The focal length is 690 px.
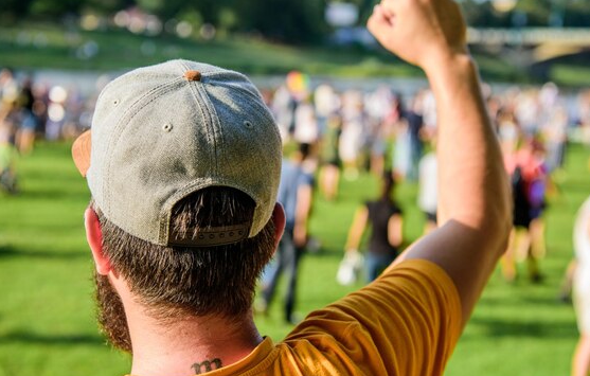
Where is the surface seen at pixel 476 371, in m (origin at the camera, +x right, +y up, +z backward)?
(1.49, -1.51, -5.65)

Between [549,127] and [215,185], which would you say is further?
[549,127]

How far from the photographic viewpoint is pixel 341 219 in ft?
37.1

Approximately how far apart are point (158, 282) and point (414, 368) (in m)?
0.49

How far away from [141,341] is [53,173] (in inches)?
535

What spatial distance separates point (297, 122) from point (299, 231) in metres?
8.88

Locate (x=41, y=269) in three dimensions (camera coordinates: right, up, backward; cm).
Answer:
(-289, -93, -784)

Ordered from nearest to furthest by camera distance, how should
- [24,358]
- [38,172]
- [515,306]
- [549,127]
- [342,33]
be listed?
[24,358]
[515,306]
[38,172]
[549,127]
[342,33]

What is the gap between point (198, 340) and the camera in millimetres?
1086

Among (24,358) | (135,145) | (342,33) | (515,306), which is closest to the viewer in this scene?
(135,145)

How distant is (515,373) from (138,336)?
520 centimetres

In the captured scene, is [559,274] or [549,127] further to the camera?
[549,127]

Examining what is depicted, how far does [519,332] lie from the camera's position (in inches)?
261

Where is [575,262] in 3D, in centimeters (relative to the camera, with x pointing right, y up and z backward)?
(325, -86, -796)

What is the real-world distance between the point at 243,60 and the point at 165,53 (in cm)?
548

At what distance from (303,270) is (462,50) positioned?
6883 millimetres

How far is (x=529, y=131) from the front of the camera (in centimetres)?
2118

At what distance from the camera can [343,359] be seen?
1123 millimetres

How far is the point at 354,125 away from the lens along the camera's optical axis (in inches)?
626

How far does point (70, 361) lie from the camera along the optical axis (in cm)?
548

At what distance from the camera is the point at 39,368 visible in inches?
209

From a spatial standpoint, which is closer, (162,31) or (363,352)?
(363,352)

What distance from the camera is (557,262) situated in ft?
31.1
